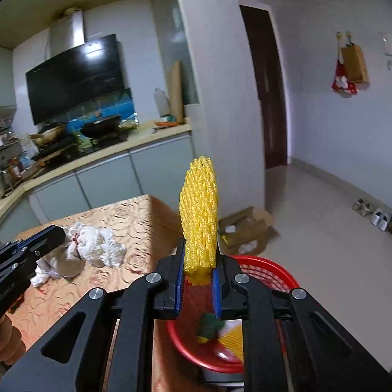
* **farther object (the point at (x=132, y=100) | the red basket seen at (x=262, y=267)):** The point at (x=132, y=100)
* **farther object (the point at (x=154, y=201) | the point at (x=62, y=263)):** The point at (x=154, y=201)
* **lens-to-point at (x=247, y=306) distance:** 6.1 centimetres
